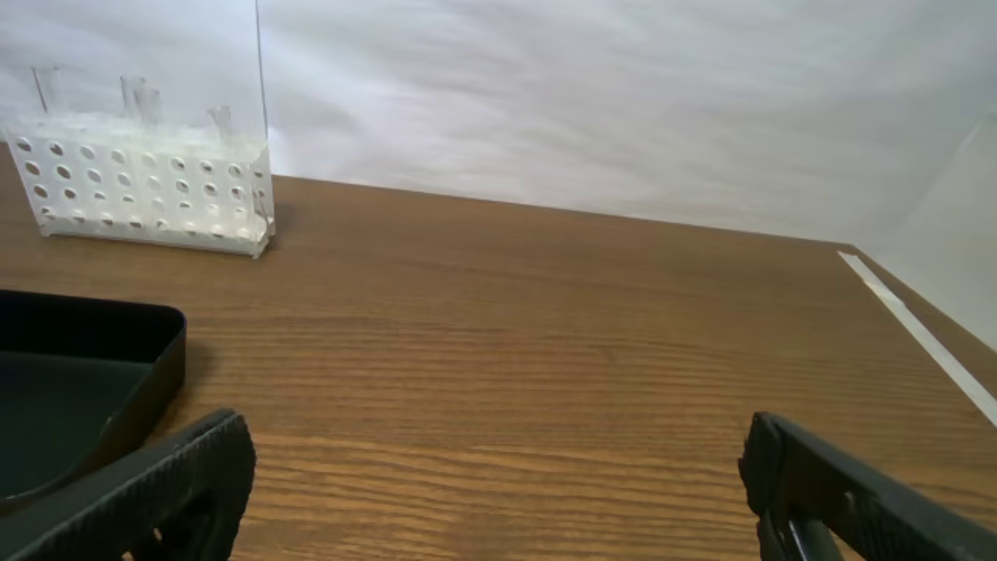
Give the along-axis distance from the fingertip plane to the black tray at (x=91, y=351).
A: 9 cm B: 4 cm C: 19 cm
C
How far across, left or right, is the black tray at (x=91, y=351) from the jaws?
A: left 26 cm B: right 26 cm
A
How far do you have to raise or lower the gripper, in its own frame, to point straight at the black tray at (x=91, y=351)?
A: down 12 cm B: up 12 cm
A
